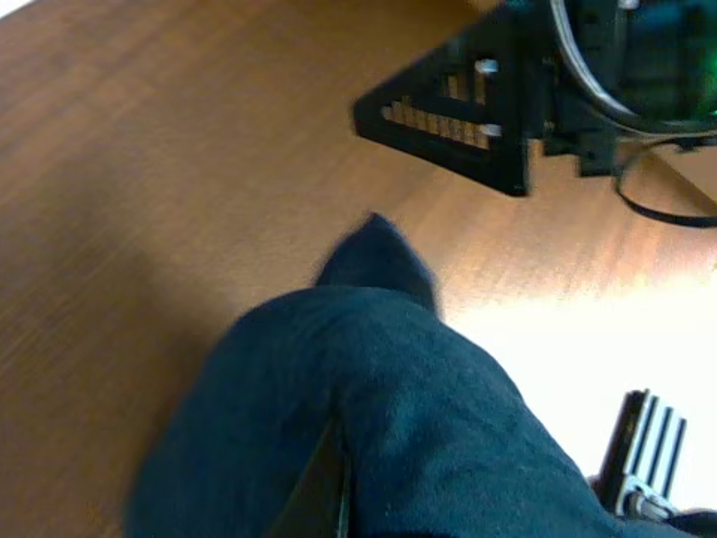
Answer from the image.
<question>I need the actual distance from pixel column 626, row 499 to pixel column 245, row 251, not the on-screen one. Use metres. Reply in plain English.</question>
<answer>The estimated distance from pixel column 245, row 251 to pixel column 626, row 499 is 0.43 metres.</answer>
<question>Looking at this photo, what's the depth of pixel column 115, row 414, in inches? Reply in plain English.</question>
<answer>Pixel column 115, row 414 is at a depth of 15 inches.</answer>
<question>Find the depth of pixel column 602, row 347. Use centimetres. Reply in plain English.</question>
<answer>The estimated depth of pixel column 602, row 347 from the camera is 54 centimetres.</answer>
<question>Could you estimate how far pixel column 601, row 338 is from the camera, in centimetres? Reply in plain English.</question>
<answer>Looking through the camera, pixel column 601, row 338 is about 54 centimetres away.</answer>
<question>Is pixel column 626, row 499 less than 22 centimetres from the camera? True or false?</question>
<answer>False.</answer>
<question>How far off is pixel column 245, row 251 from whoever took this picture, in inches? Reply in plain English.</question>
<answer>Looking through the camera, pixel column 245, row 251 is about 18 inches away.</answer>
